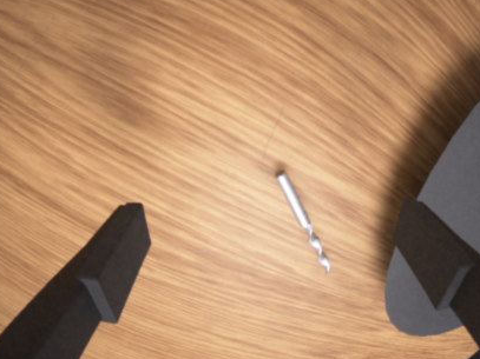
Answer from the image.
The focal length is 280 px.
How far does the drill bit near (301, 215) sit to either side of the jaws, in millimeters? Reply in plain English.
Seen from the wrist camera, the drill bit near (301, 215) is offset from the fingertips by 17mm to the right.

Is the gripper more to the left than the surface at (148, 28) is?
No

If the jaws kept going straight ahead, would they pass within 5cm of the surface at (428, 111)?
No

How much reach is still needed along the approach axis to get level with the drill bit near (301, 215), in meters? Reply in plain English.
Moving straight along its axis, the tool tip reaches the level of the drill bit near (301, 215) after 0.038m.

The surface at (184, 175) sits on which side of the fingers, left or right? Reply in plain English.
Relative to my fingers, the surface at (184, 175) is on my left.

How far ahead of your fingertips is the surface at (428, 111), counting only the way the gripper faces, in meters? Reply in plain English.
Along where the gripper points, the separation between its tips and the surface at (428, 111) is 0.049m.

